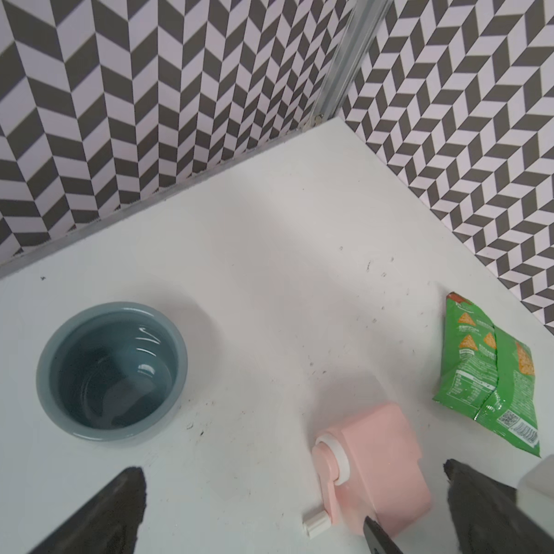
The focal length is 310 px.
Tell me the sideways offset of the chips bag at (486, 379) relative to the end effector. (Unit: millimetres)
Just about 225 mm right.
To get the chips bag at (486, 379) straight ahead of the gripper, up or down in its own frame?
Go down.
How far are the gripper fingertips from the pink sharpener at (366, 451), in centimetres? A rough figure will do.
Close to 17 cm.
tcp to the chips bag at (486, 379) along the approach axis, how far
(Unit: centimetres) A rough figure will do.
About 20 cm along the axis.
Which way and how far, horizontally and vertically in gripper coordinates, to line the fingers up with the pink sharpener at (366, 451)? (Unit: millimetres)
Go 66 mm right and 116 mm down.
